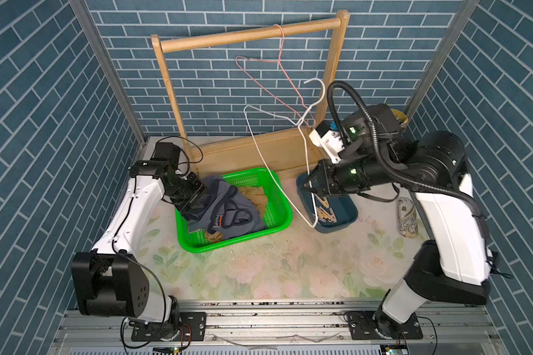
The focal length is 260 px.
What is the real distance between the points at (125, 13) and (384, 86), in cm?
96.9
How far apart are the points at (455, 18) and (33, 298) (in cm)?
145.4
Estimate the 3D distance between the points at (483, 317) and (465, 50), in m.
0.821
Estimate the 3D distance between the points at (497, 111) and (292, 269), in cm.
74.9
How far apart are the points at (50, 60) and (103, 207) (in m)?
0.504
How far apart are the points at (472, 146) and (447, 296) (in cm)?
58.8
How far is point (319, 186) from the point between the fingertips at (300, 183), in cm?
10.5
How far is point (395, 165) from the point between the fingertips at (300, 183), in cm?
23.3
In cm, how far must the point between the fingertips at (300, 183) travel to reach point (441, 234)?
26.0
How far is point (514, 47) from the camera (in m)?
0.686
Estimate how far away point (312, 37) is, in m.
0.922
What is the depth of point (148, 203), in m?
0.526
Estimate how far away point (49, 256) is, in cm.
71.3
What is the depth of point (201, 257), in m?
0.881
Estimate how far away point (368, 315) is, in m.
0.766
